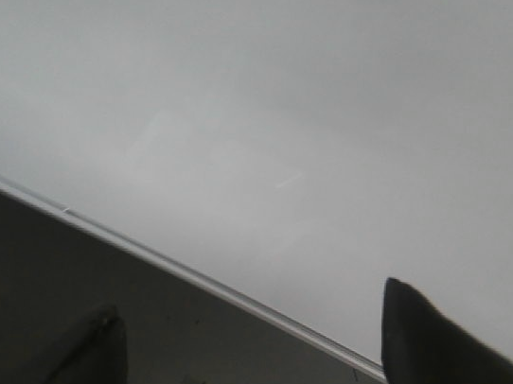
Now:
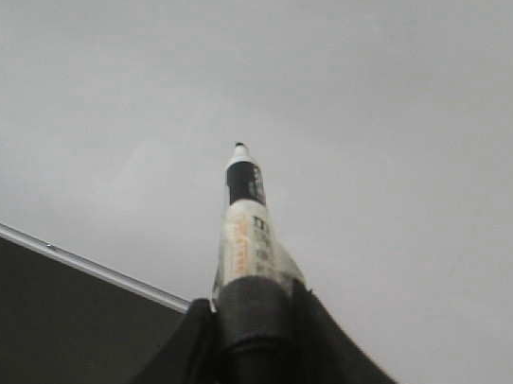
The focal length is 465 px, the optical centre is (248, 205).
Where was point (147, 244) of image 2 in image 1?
[167, 216]
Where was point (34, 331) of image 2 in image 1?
[45, 293]
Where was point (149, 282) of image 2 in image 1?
[166, 255]
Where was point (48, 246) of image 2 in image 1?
[65, 211]
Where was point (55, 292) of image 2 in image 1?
[67, 257]
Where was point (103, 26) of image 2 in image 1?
out of view
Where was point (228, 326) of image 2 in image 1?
on the gripper
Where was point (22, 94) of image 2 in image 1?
[46, 47]
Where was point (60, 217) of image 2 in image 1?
[79, 181]
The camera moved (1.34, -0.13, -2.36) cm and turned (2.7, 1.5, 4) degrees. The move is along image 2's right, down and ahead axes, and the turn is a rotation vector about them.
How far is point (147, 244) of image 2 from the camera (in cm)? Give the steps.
Same point in image 1: (167, 216)
Lens distortion: small
Corrected for the turn = (167, 216) rotated by (-2.7, -1.5, -4) degrees = (156, 244)
Disparity in x = 156 - 147 = 9 px, too small to triangulate
Depth by eye ≈ 44.4 cm
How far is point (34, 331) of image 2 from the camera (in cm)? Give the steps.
Same point in image 1: (45, 293)
Lens distortion: small
Corrected for the turn = (45, 293) rotated by (-2.7, -1.5, -4) degrees = (36, 332)
Disparity in x = 36 - 34 = 2 px, too small to triangulate
Depth by eye ≈ 113.8 cm
